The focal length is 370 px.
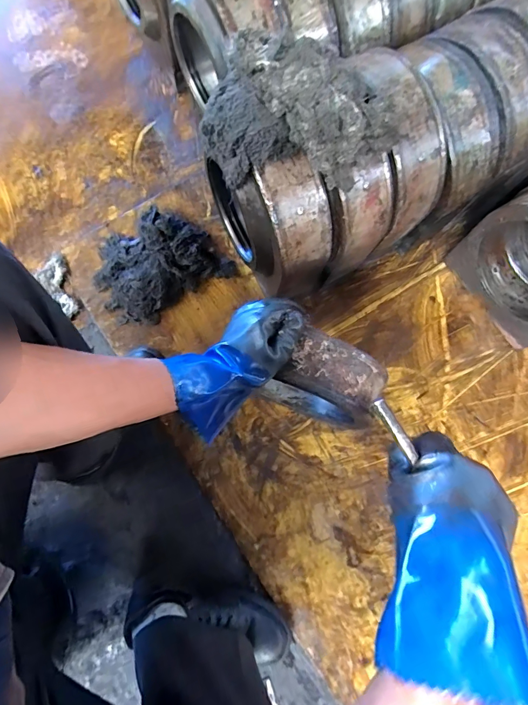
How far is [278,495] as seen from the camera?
696 millimetres

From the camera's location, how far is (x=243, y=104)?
442 mm

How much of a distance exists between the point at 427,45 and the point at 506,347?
566 mm

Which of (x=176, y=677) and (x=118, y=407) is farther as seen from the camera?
(x=176, y=677)

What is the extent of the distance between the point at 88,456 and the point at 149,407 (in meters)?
0.256

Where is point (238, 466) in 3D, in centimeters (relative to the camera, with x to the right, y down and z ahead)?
(-4.7, 21.4, 70.2)

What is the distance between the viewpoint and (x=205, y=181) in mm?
837

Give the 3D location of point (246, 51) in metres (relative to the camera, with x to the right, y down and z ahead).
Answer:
(-0.019, -0.339, 0.420)

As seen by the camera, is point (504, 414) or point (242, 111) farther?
point (504, 414)

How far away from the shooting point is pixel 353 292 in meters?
0.794

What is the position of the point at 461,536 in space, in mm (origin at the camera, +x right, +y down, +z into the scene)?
(139, 129, 262)

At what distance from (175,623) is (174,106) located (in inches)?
40.82

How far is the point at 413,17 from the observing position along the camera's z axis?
651 mm

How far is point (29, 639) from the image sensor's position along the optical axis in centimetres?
37.4

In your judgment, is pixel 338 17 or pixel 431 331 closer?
pixel 338 17

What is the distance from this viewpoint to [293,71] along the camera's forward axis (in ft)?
1.363

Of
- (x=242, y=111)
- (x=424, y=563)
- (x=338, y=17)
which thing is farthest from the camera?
(x=338, y=17)

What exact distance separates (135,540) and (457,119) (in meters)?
0.867

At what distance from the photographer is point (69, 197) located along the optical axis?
2.672 feet

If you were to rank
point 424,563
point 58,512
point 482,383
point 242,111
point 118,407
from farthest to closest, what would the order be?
1. point 482,383
2. point 58,512
3. point 242,111
4. point 118,407
5. point 424,563

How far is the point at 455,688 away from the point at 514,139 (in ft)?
2.365

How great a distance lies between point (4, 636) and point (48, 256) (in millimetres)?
710

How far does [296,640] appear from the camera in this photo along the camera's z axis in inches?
25.48
